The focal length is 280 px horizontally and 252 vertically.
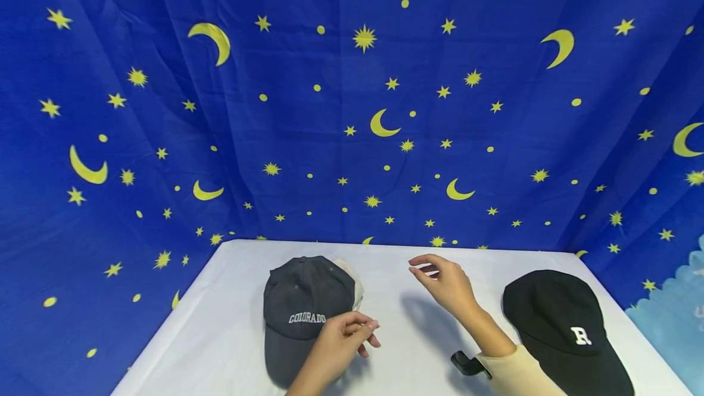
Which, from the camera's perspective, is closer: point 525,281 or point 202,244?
point 525,281

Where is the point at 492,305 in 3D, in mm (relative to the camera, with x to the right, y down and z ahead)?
(315, 267, 621)

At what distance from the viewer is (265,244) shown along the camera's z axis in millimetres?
819

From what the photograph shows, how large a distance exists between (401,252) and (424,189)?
0.223 m

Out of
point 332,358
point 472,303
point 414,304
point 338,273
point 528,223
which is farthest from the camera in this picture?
point 528,223

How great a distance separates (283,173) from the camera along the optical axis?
0.685m

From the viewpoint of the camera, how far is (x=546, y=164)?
62.1 cm

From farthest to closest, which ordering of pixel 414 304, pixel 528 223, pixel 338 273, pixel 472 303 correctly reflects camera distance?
pixel 528 223, pixel 414 304, pixel 338 273, pixel 472 303

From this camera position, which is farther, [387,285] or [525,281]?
[387,285]

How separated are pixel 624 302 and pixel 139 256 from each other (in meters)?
1.015

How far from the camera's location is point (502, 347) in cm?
41.7

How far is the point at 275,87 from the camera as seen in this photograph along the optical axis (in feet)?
1.819

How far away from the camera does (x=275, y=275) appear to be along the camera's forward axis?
61.2cm

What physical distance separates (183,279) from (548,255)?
3.035 feet

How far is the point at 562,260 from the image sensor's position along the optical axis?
2.394ft

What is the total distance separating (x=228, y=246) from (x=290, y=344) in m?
0.394

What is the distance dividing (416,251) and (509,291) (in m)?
0.262

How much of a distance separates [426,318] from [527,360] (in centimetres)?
22.8

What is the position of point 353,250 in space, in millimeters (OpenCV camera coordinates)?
(4, 164, 798)

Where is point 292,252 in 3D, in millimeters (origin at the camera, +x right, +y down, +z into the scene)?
(-164, 167, 793)

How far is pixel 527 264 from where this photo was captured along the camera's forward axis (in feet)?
2.372

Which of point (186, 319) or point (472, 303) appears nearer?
point (472, 303)

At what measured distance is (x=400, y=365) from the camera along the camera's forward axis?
1.726ft
